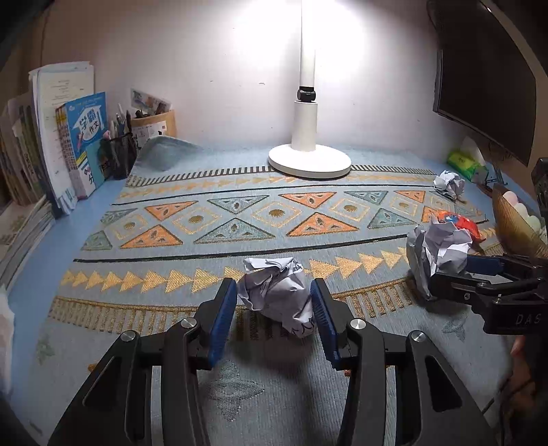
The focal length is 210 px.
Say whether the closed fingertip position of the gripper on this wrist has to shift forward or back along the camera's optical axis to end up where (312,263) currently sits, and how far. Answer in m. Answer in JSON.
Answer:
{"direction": "forward", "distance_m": 0.062}

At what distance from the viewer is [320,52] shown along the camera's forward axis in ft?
1.055

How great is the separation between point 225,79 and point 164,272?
385 mm

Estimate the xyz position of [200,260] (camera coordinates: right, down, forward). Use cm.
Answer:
(-6.9, 3.0, 19.4)

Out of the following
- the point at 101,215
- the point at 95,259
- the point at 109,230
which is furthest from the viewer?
the point at 101,215

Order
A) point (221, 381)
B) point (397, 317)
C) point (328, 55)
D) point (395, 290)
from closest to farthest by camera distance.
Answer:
1. point (221, 381)
2. point (397, 317)
3. point (395, 290)
4. point (328, 55)

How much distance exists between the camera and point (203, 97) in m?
0.362

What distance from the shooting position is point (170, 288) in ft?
0.545

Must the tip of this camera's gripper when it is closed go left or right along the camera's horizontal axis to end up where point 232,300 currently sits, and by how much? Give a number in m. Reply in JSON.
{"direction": "left", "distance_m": 0.020}

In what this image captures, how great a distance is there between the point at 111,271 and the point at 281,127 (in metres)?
0.414

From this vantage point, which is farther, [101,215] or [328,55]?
[328,55]

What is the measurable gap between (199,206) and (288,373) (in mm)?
225

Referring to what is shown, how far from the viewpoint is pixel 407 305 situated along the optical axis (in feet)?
0.488

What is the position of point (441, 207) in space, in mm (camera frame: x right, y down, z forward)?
(295, -38, 277)

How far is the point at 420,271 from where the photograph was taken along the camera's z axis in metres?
0.144

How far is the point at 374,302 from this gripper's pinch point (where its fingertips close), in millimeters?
94

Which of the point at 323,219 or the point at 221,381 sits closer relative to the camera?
the point at 221,381

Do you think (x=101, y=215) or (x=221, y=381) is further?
(x=101, y=215)

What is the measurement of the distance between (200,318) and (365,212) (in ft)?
0.799

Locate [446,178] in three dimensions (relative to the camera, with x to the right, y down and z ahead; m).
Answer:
(0.335, -0.097, 0.292)

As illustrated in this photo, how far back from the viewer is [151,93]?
33.0 centimetres

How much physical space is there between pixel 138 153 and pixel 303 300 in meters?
0.388

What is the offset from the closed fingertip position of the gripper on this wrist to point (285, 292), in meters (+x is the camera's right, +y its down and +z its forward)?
(0.007, -0.003, -0.026)

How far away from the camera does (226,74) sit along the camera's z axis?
0.340 meters

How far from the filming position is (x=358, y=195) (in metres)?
0.292

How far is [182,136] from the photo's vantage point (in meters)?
0.401

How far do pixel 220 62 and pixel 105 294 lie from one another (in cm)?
44.0
